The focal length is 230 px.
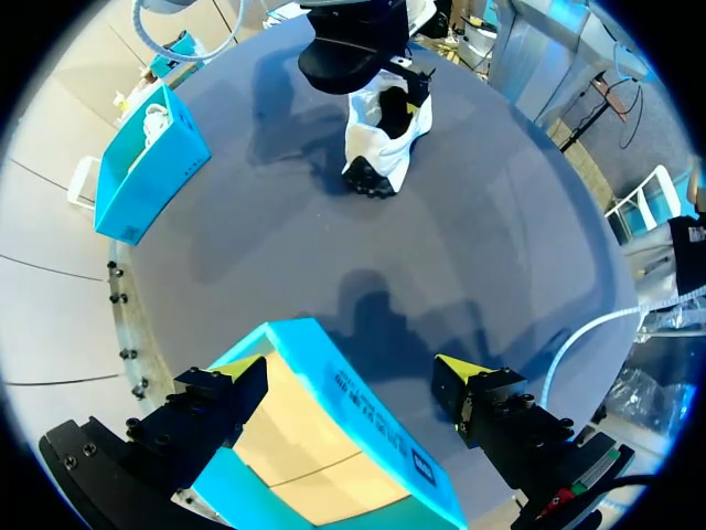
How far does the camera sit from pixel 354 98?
269 millimetres

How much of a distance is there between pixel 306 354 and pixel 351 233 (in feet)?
0.63

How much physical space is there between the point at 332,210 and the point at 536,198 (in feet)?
1.24

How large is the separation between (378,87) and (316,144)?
0.15m

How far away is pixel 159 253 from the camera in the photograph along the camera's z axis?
15.06 inches

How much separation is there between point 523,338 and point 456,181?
0.28 m

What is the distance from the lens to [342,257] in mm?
336

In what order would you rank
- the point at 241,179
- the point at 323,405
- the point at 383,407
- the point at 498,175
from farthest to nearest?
the point at 241,179 → the point at 498,175 → the point at 383,407 → the point at 323,405

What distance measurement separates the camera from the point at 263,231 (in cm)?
35.7

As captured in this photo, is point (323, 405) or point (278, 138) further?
point (278, 138)

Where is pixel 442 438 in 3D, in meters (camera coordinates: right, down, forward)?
(0.144, 0.264, 0.275)

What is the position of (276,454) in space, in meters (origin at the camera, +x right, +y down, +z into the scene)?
(-0.127, 0.313, 0.291)

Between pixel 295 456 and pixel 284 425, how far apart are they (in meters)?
0.07

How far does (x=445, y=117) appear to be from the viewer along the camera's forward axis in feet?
1.18

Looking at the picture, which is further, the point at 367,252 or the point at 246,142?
the point at 246,142

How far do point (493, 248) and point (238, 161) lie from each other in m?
0.49

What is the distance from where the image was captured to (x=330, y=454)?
0.29 meters

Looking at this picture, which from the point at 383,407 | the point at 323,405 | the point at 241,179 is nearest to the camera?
the point at 323,405

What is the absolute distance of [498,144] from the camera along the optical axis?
0.34 meters

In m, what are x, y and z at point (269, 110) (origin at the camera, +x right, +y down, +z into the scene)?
(-0.179, -0.352, 0.405)

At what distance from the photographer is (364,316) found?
0.32 metres

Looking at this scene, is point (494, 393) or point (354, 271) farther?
point (354, 271)

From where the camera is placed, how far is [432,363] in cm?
29.9
